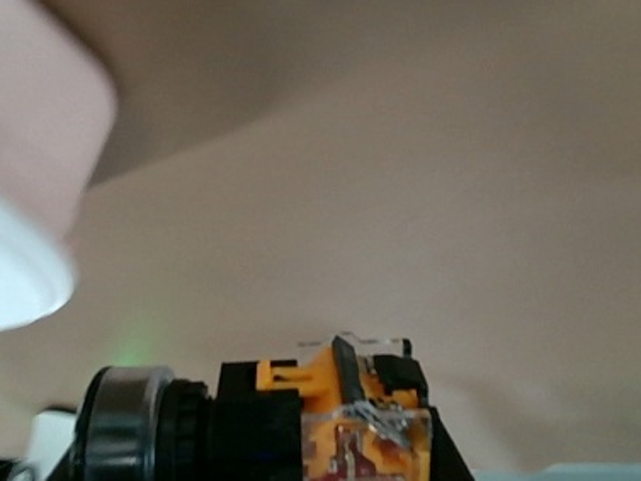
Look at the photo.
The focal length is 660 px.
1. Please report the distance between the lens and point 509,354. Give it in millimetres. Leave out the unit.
619
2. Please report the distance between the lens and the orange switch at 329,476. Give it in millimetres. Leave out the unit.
127
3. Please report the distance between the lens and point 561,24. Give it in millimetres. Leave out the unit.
327
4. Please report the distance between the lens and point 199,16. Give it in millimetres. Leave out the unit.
369
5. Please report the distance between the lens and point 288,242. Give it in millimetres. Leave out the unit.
543
